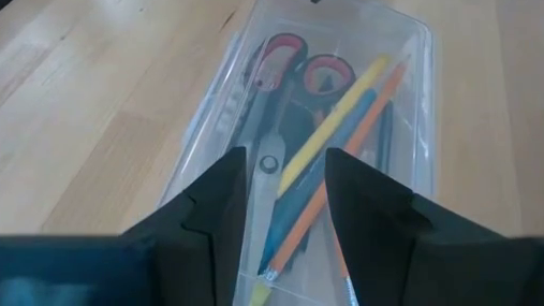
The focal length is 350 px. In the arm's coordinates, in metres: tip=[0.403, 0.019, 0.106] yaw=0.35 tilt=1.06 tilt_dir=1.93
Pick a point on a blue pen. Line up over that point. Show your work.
Blue pen: pixel (291, 204)
Going straight down, the gripper lands at: (279, 276)
Error right in the image: about 0.008 m
Error up in the image: about 0.040 m
Image right, in the arm's axes = (cos(yaw), sin(yaw)) = (cos(0.35), sin(0.35)) = (0.939, 0.343)
Image up, in the arm's axes = (-sin(yaw), cos(yaw)) = (-0.343, 0.939)
Move = error right * image right + error up * image up = 0.008 * (0.939, 0.343) + 0.040 * (-0.343, 0.939) = (-0.006, 0.040) m
New position = tip + move = (0.403, 0.019) + (-0.006, 0.040) = (0.397, 0.059) m
Length of the move = sqrt((-0.006)^2 + 0.040^2) = 0.040 m
Lined up already (within 0.02 m)? 0.040 >= 0.02, so no
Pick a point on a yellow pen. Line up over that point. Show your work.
Yellow pen: pixel (305, 155)
Going straight down, the gripper lands at: (279, 276)
Error right in the image: about 0.018 m
Error up in the image: about 0.071 m
Image right, in the arm's axes = (cos(yaw), sin(yaw)) = (cos(0.35), sin(0.35)) = (0.939, 0.343)
Image up, in the arm's axes = (-sin(yaw), cos(yaw)) = (-0.343, 0.939)
Move = error right * image right + error up * image up = 0.018 * (0.939, 0.343) + 0.071 * (-0.343, 0.939) = (-0.007, 0.073) m
New position = tip + move = (0.403, 0.019) + (-0.007, 0.073) = (0.396, 0.092) m
Length of the move = sqrt((-0.007)^2 + 0.073^2) = 0.073 m
Lined up already (within 0.02 m)? 0.073 >= 0.02, so no
